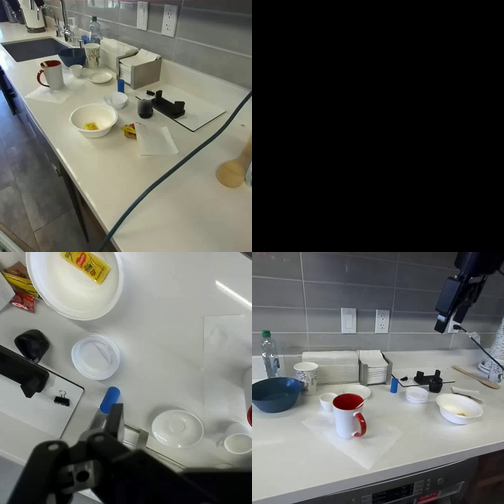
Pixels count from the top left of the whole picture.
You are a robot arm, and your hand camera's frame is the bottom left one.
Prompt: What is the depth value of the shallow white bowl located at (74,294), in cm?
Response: 46.4

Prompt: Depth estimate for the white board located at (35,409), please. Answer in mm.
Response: 659

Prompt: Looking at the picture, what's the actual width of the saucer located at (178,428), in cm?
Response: 12.1

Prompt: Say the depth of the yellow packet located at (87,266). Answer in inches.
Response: 17.3

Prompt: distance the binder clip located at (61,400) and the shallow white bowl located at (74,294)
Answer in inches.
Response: 10.6

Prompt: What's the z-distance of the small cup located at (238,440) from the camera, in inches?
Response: 22.8

